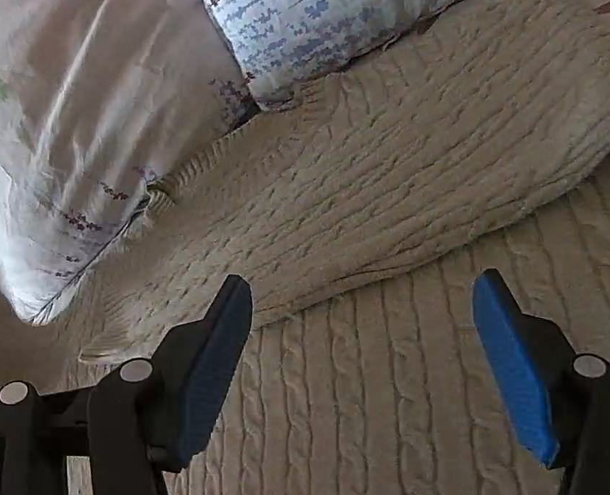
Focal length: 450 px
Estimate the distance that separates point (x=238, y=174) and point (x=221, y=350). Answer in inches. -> 10 in
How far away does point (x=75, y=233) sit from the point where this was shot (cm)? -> 43 cm
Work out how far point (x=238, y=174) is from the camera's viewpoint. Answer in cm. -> 34 cm
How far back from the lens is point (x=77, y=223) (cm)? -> 42 cm
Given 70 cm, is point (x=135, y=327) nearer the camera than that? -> yep
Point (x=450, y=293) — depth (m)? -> 0.17 m
